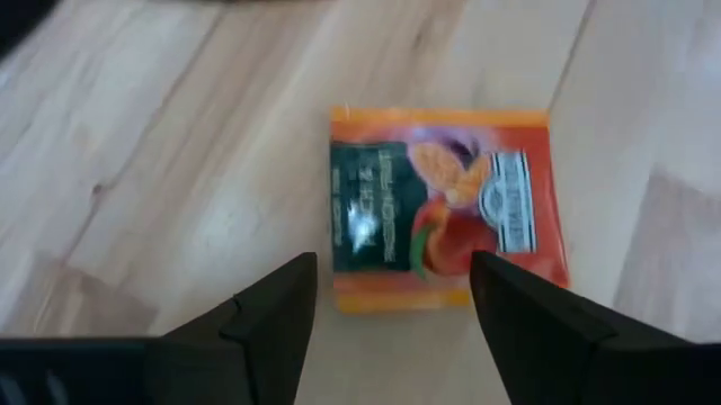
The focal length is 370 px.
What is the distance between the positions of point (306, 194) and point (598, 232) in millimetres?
100

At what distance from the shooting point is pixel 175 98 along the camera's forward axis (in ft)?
0.386

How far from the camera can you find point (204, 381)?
46 mm

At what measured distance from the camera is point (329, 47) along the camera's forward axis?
0.415ft

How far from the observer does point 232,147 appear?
117 millimetres

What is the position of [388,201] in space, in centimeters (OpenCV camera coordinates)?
(0.8, -0.1, 11.5)

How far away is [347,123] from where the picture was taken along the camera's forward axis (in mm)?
120

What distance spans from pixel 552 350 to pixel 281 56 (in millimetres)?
115

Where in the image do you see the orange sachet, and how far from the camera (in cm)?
(441, 207), 11.6 cm

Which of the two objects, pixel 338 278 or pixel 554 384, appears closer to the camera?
pixel 554 384

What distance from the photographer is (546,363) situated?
0.228ft

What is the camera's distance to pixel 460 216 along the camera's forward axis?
117 millimetres

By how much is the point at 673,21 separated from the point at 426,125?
0.115 m

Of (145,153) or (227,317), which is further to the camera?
(145,153)

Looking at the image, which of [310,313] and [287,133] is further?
[287,133]

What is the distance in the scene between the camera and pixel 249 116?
0.391ft

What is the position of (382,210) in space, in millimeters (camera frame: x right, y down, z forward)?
(6, 2, 115)

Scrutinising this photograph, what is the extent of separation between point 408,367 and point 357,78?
0.096 meters
